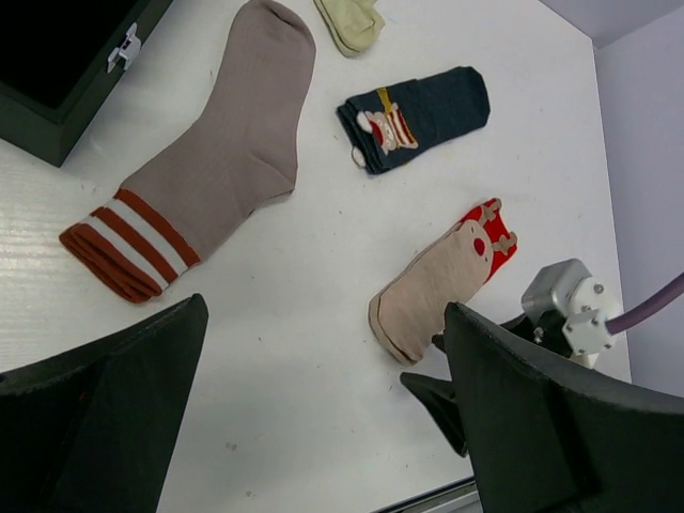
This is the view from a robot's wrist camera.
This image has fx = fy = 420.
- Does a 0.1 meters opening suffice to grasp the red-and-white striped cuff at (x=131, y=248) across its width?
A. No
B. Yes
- B
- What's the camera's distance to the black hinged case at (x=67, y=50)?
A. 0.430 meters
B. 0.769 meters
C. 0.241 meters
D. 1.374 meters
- C
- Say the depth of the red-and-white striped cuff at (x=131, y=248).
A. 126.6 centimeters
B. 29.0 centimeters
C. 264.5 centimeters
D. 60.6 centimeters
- B
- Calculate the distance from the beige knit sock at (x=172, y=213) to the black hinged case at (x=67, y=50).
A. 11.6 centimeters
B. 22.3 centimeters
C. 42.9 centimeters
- A
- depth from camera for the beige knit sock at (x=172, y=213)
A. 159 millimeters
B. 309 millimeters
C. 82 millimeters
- B
